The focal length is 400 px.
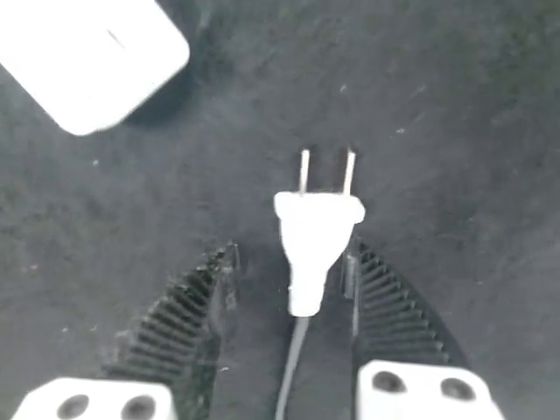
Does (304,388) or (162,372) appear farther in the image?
(304,388)

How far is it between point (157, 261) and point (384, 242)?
0.07 meters

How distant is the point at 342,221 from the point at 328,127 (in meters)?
0.03

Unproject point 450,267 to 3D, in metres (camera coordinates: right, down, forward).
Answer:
(0.060, 0.022, 0.136)

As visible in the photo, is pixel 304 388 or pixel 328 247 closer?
pixel 328 247

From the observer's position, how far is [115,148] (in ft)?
0.35

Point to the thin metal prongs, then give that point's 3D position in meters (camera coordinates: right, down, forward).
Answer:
[305, 171], at (0.009, -0.009, 0.113)

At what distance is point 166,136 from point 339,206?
0.05 metres

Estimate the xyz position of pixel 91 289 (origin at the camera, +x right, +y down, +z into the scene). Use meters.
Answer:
(-0.056, 0.026, 0.121)

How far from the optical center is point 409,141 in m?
0.12

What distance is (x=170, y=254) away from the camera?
120 millimetres

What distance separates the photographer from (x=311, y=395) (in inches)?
5.87

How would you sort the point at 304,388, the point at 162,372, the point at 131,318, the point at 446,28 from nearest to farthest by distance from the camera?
the point at 162,372 → the point at 446,28 → the point at 131,318 → the point at 304,388

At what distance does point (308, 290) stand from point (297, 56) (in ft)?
0.22

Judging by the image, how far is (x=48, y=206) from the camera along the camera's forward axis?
110 millimetres

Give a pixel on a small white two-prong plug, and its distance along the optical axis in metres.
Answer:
(315,231), 0.111 metres

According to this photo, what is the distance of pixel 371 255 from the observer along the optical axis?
116 millimetres

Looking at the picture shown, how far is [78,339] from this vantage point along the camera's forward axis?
127 mm

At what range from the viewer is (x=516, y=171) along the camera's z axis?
4.92 inches
